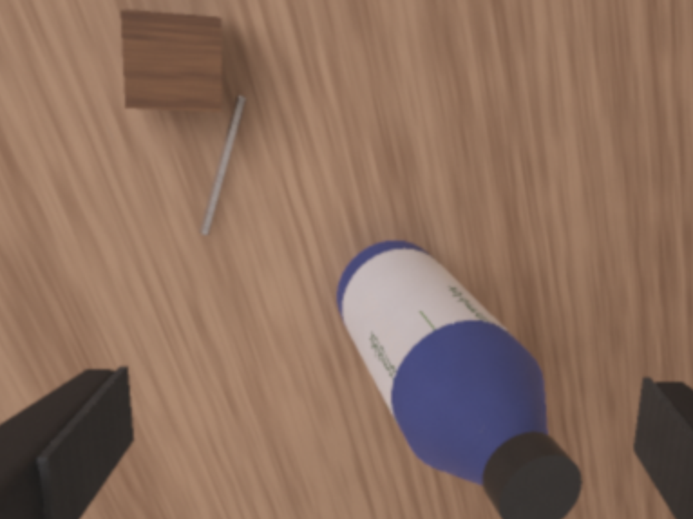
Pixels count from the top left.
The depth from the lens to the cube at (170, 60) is 11 in.
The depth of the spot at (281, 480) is 15 in.
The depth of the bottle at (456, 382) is 9 in.
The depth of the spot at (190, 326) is 14 in.
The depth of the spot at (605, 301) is 16 in.
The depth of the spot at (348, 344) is 15 in.
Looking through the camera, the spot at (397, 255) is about 13 in away.
